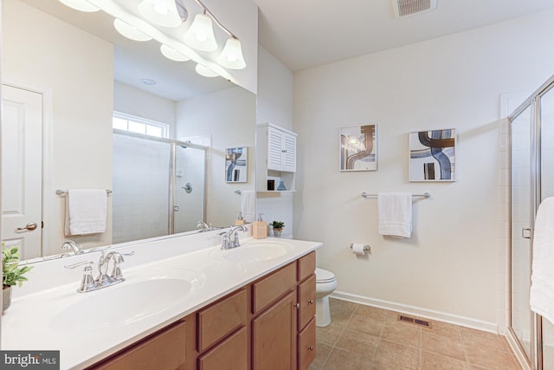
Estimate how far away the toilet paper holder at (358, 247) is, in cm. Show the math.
Edge pixels: (349, 247), (370, 246)
Actual size ≈ 20.7 cm
Size in the image = √((370 − 349)² + (247 − 246)²) = 21 px
Focal length ≈ 270 px
Depth = focal length × actual size ÷ size in the image = 270 × 20.7 ÷ 21 = 266.1 cm
